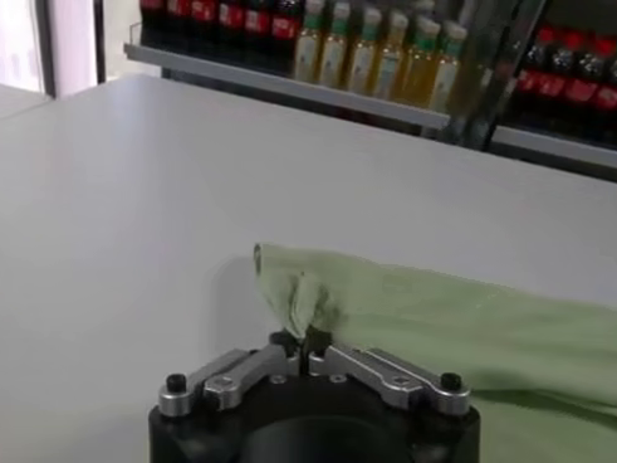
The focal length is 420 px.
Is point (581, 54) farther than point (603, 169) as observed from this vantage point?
No

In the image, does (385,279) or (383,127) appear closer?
(385,279)

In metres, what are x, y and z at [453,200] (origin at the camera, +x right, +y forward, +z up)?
(0.154, 0.459, 0.033)

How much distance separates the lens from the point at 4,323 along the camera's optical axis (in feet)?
0.66

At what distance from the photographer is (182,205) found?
0.34m

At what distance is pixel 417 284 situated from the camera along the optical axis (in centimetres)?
30.1

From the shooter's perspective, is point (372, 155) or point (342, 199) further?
point (372, 155)

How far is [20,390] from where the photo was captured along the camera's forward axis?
0.18 m

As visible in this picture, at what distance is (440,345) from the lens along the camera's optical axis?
25.4 cm

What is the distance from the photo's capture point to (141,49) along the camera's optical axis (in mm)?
1075

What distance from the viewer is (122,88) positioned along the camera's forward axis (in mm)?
540

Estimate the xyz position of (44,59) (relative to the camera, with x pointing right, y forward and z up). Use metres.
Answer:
(-1.143, 1.704, 0.743)

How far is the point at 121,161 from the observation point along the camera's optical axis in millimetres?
373

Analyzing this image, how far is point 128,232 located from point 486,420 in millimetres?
254

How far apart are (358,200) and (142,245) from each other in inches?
8.36

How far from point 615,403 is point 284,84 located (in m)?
1.00

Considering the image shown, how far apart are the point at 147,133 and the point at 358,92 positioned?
0.78m

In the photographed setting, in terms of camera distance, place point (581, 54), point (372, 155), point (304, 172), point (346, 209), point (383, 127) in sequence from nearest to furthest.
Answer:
point (346, 209)
point (304, 172)
point (372, 155)
point (581, 54)
point (383, 127)

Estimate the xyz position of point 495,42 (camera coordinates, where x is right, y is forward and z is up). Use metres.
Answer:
(0.415, 0.962, 0.421)

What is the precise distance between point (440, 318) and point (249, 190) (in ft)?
0.65

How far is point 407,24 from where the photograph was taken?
3.586 ft

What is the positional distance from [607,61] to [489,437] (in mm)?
1164

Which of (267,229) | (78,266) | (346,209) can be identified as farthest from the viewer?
(346,209)
